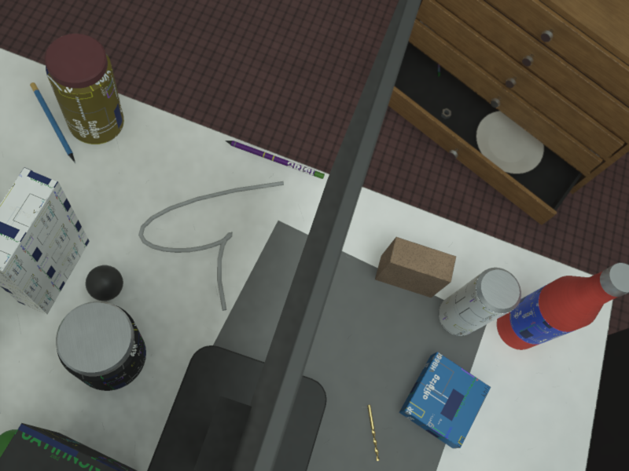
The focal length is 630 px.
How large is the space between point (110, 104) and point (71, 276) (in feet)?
0.704

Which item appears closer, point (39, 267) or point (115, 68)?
point (39, 267)

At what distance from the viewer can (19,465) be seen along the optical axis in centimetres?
55.2

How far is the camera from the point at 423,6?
5.592ft

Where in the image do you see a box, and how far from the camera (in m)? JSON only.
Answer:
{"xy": [445, 400], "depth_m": 0.758}

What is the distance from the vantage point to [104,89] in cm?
73.7

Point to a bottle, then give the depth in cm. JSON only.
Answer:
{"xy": [561, 307], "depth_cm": 68.9}

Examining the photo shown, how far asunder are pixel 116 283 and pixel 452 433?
17.00 inches

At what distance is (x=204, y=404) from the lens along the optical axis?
2.398 feet

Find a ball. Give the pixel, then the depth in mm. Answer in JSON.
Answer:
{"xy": [104, 282], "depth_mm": 731}

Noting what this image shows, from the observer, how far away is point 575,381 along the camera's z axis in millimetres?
821

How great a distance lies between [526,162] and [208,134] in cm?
125.0

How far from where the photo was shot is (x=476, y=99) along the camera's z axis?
191.7 centimetres

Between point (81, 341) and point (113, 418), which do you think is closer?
point (81, 341)

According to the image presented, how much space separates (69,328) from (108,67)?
0.998ft

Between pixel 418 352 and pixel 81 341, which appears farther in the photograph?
pixel 418 352

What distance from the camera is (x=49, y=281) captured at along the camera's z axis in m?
0.713

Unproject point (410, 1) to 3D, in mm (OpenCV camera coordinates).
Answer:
(51, -125, 338)

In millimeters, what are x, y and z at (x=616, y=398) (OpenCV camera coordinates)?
(469, 253, 982)

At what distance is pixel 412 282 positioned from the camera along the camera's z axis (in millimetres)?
797
